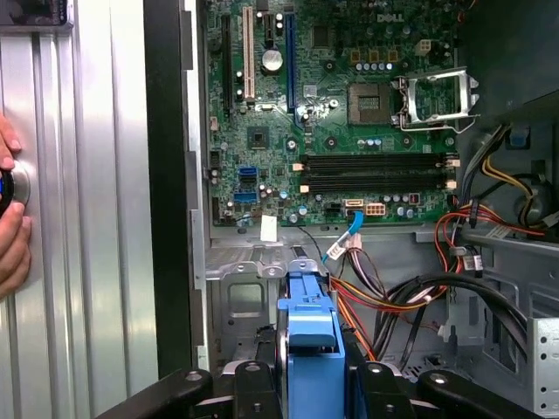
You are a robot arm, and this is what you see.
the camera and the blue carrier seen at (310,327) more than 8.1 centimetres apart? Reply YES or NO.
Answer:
YES.
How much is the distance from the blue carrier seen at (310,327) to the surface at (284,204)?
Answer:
21.8 centimetres.
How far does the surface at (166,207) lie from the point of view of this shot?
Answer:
18.6 centimetres.
